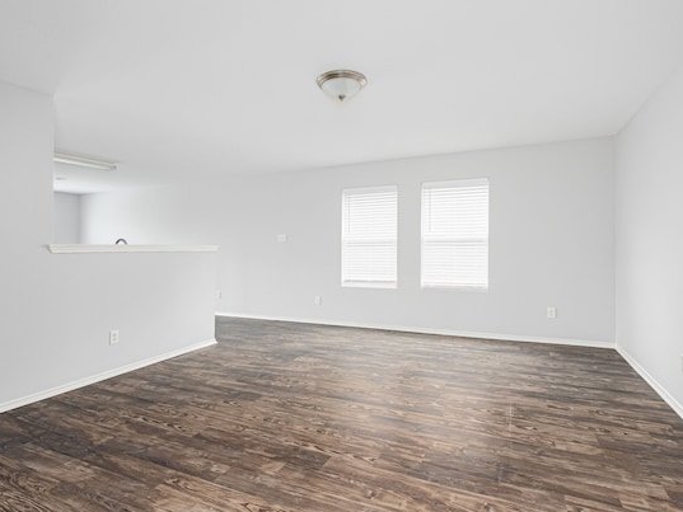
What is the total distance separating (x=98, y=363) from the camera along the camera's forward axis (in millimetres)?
3386

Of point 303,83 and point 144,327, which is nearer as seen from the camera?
point 303,83

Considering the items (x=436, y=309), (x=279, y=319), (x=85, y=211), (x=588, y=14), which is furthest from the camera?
(x=85, y=211)

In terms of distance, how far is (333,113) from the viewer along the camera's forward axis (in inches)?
147

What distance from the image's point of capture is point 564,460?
6.65 ft

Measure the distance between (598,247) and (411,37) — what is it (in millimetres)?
3561

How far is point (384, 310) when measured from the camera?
564 centimetres

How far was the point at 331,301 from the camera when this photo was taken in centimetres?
604

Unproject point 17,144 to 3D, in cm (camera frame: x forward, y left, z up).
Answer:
(290, 241, 83)

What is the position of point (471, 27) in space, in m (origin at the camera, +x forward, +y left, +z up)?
(2.27, -0.76, 1.34)

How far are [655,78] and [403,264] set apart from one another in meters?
3.33

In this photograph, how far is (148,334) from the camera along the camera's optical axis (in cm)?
387

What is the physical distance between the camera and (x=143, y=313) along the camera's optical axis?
381 centimetres

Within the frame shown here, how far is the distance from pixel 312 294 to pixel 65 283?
3556 millimetres

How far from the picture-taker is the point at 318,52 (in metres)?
2.58

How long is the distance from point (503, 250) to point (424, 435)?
3.26m

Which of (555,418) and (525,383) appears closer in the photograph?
(555,418)

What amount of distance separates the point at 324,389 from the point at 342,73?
96.2 inches

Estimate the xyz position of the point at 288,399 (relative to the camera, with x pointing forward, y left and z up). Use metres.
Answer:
(2.94, 0.41, -1.10)

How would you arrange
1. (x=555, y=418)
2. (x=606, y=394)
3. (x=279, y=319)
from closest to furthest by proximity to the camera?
(x=555, y=418) < (x=606, y=394) < (x=279, y=319)

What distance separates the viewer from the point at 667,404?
9.19 ft

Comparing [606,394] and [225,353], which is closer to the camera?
[606,394]

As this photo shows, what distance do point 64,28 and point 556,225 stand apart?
4961 millimetres
